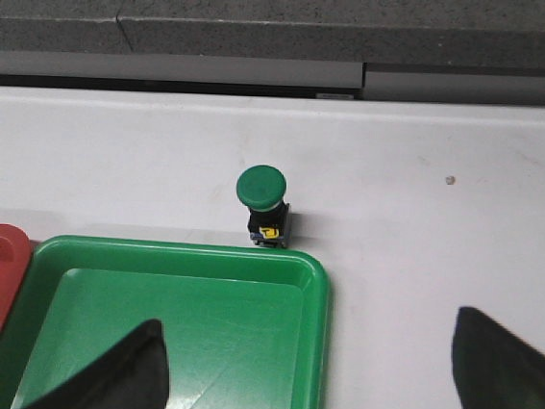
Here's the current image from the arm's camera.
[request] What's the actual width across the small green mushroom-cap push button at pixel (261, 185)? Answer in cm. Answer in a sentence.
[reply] The small green mushroom-cap push button at pixel (261, 185) has a width of 3.7 cm.
